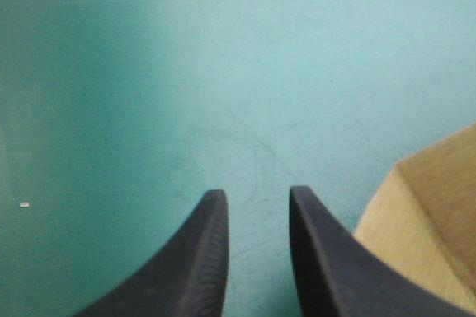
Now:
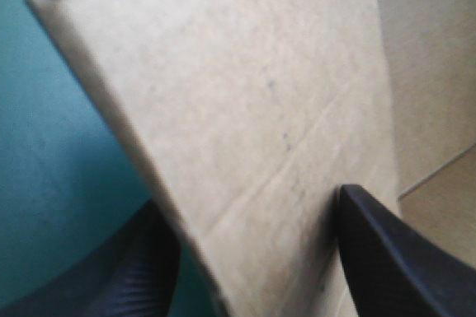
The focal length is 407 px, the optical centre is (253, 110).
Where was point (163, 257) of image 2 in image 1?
on the gripper
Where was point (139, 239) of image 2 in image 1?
on the gripper
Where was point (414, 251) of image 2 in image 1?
on the gripper
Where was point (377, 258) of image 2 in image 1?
on the gripper
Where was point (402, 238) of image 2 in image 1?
on the gripper
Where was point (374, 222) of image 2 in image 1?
on the gripper
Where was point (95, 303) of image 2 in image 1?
on the gripper
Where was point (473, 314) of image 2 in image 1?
on the gripper
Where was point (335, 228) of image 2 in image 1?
on the gripper
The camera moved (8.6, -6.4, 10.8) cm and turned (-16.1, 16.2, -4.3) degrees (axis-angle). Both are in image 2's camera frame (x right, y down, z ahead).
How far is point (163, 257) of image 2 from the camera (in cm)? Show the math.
In image 1: it moves with the camera, so can't triangulate
Depth by eye ~ 10.1 cm
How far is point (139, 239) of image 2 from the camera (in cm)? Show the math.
In image 1: it moves with the camera, so can't triangulate
Depth by eye ~ 8.9 cm
